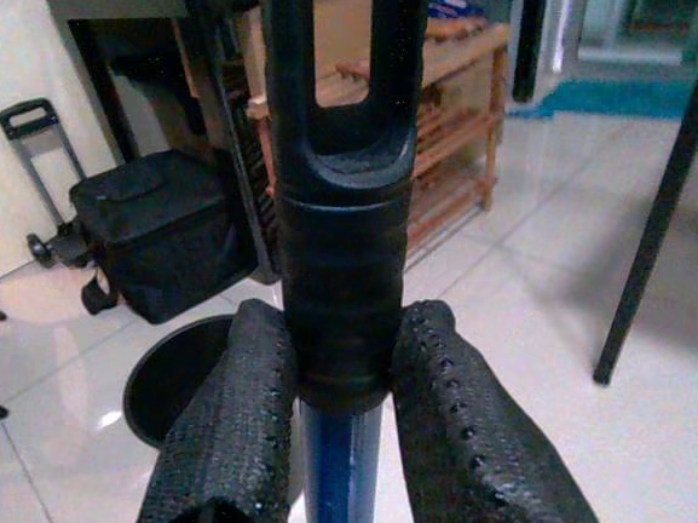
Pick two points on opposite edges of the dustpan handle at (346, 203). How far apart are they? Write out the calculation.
Actual span ≈ 2.1 cm
Opposite edges: (277, 201), (409, 206)
Span in pixels = √((409 − 277)² + (206 − 201)²) = 132 px
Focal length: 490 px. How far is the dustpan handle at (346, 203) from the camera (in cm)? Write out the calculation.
Distance from the camera = focal length × actual span / span in pixels = 490 × 2.1 / 132 = 7.8 cm
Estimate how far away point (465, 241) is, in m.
1.212
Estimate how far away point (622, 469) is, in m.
0.740
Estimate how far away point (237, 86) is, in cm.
98.3
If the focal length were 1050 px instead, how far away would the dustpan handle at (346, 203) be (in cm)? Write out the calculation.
Distance from the camera = focal length × actual span / span in pixels = 1050 × 2.1 / 132 = 16.7 cm
